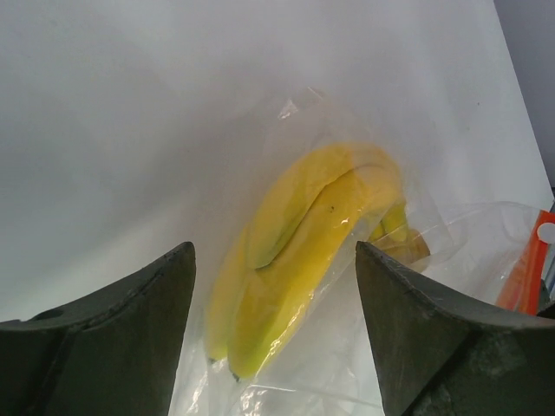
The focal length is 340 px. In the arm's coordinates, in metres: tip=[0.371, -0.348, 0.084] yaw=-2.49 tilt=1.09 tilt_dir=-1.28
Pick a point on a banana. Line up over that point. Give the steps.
Banana: pixel (278, 294)
Spot straight below the gripper: (249, 249)
Error right in the picture ≈ 0.008 m
Error up in the picture ≈ -0.020 m
Picture right, in the arm's axes = (cos(yaw), sin(yaw)) = (cos(-2.49), sin(-2.49)) = (-0.795, -0.606)
Picture up, in the arm's axes = (-sin(yaw), cos(yaw)) = (0.606, -0.795)
Move = error right × picture right + error up × picture up = 0.008 × (-0.795, -0.606) + (-0.020) × (0.606, -0.795) = (-0.018, 0.011) m
New position = tip + move = (0.371, -0.348) + (-0.018, 0.011) = (0.353, -0.337) m
Distance to move = √((-0.018)² + 0.011²) = 0.021 m
Lined up to begin with (within 0.02 m)? 0.021 ≥ 0.02, so no
